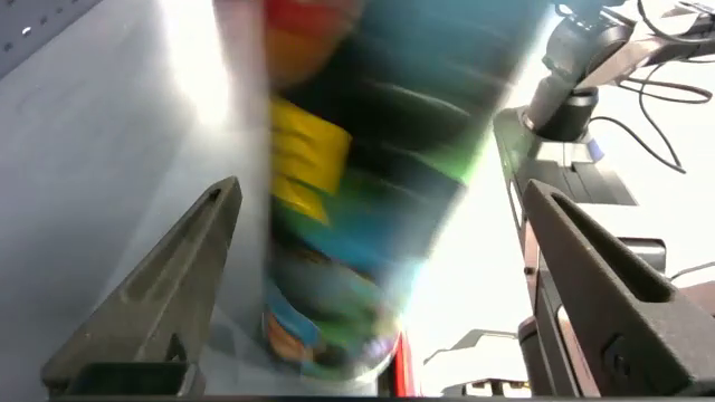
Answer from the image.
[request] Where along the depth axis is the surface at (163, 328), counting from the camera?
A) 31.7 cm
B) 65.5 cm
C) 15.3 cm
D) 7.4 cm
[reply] D
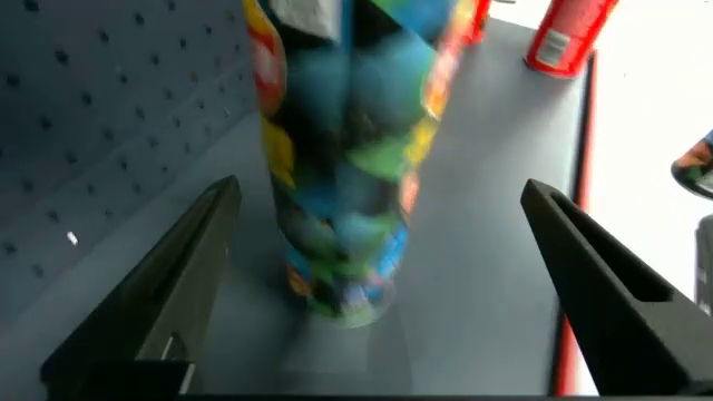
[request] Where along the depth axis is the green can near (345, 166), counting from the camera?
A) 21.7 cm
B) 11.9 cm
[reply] B
